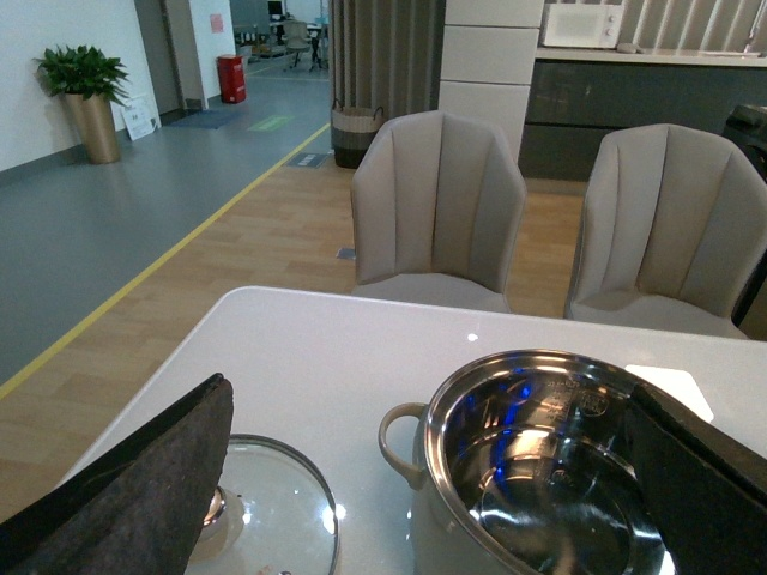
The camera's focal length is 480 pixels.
How far apart are the fingertips and the lid at pixel (278,530)?
42.7 centimeters
